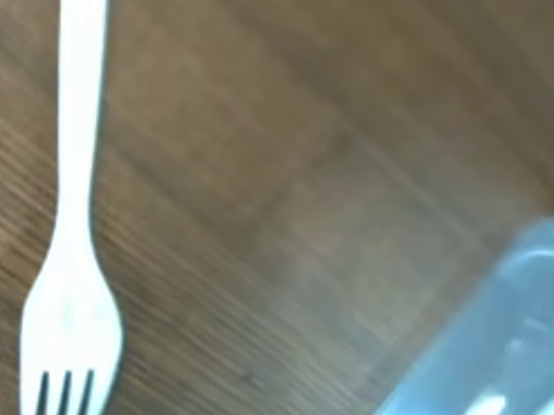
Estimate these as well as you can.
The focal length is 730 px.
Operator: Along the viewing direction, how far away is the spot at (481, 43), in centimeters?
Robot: 24.9
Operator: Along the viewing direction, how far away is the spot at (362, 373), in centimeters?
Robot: 25.7
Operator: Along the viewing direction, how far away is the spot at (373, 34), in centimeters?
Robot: 23.1
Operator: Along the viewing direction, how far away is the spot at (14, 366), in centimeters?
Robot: 20.3
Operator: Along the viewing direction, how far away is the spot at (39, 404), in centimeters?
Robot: 20.8
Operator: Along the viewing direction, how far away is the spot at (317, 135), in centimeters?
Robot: 23.0
